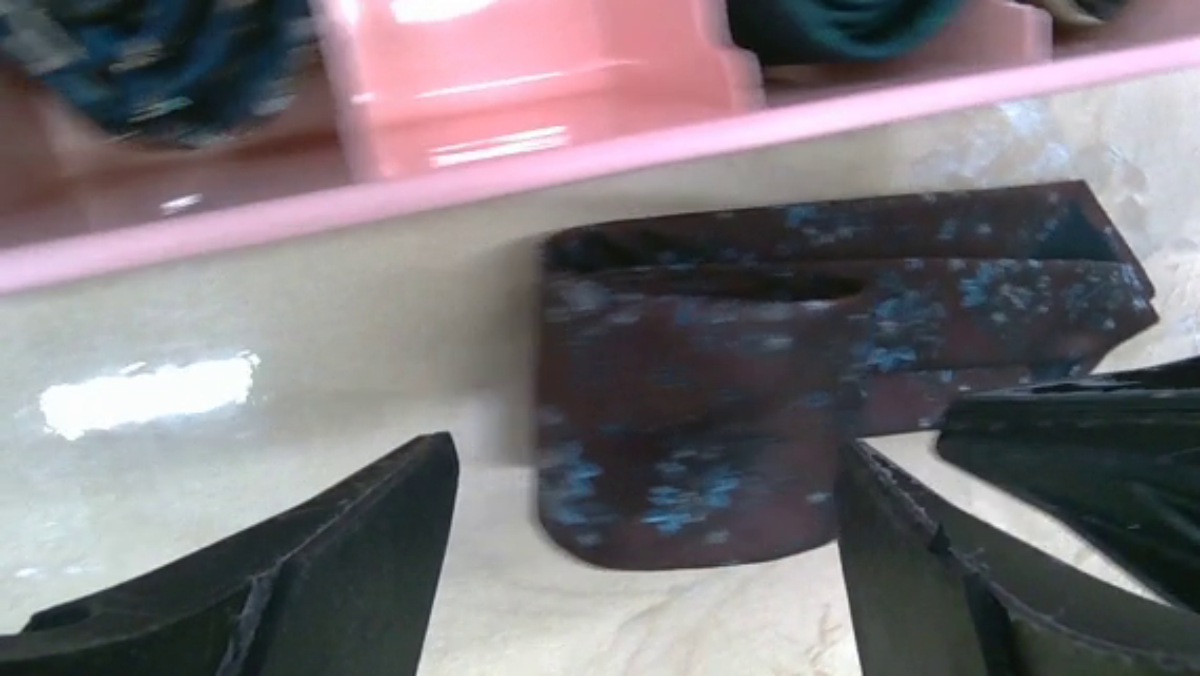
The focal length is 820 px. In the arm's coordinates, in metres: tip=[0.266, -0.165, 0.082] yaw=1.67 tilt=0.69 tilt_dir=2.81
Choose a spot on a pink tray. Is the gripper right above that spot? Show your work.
Pink tray: at (521, 7)
Where the gripper would land: (610, 415)
Offset right in the picture ≈ -0.008 m
Offset up in the picture ≈ 0.085 m
Picture right, in the arm's axes = (cos(yaw), sin(yaw)) = (cos(1.67), sin(1.67)) = (-0.099, 0.995)
Picture up, in the arm's axes = (-sin(yaw), cos(yaw)) = (-0.995, -0.099)
Move = offset right * picture right + offset up * picture up = -0.008 * (-0.099, 0.995) + 0.085 * (-0.995, -0.099) = (-0.084, -0.016) m
Goal = tip + move = (0.266, -0.165) + (-0.084, -0.016) = (0.182, -0.181) m
Length of the move = sqrt((-0.084)^2 + (-0.016)^2) = 0.086 m
Lined up (within 0.02 m)? 0.086 >= 0.02, so no
